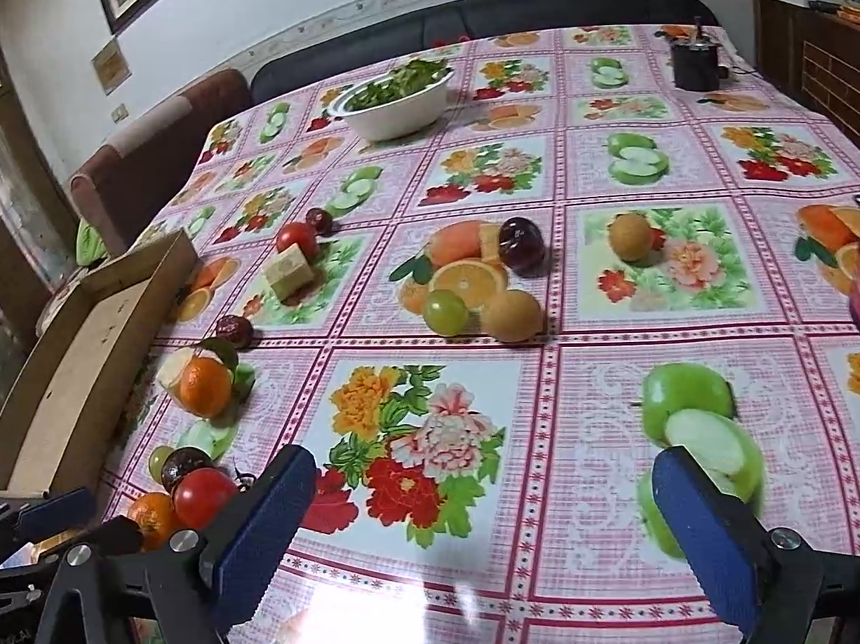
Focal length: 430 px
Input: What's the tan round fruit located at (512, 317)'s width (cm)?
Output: About 3 cm.
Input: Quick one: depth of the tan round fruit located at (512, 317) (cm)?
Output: About 20 cm.
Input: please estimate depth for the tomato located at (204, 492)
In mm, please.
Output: About 145 mm.
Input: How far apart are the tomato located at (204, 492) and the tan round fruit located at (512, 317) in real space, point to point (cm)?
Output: About 16 cm.
